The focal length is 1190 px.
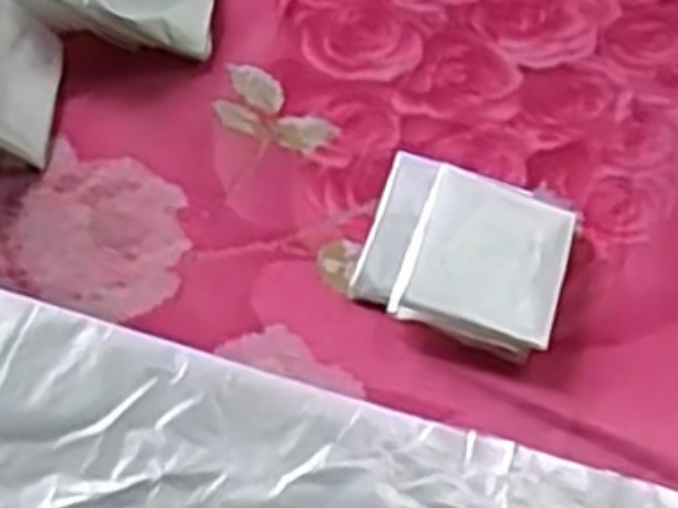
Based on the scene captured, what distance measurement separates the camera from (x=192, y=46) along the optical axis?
1.871 feet

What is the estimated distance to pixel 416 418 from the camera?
1.491 ft

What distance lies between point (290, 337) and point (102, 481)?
9.8cm

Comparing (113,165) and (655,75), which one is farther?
(655,75)

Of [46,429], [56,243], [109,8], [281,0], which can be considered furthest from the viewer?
[281,0]

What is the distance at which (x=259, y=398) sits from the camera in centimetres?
45.4

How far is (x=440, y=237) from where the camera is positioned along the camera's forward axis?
503mm

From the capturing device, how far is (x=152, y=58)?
0.573 meters

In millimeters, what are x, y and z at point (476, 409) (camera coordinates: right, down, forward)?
(54, 61, 466)

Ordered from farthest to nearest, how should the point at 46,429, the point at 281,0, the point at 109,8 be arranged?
1. the point at 281,0
2. the point at 109,8
3. the point at 46,429

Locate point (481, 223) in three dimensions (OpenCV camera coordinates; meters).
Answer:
(0.061, -0.013, 0.510)

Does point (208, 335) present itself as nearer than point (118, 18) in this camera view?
Yes

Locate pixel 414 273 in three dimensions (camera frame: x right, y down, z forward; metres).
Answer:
(0.031, 0.008, 0.491)

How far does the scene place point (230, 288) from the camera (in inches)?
19.39

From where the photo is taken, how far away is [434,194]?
1.707ft

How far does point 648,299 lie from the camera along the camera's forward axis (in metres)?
0.507

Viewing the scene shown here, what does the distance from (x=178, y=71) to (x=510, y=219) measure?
0.178 meters

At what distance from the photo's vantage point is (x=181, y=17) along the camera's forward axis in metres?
0.569

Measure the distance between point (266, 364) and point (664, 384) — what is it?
16.0cm

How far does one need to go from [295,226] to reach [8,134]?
13.2 cm

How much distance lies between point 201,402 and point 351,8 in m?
0.249

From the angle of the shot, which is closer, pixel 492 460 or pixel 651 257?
pixel 492 460

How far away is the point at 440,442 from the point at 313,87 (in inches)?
8.00
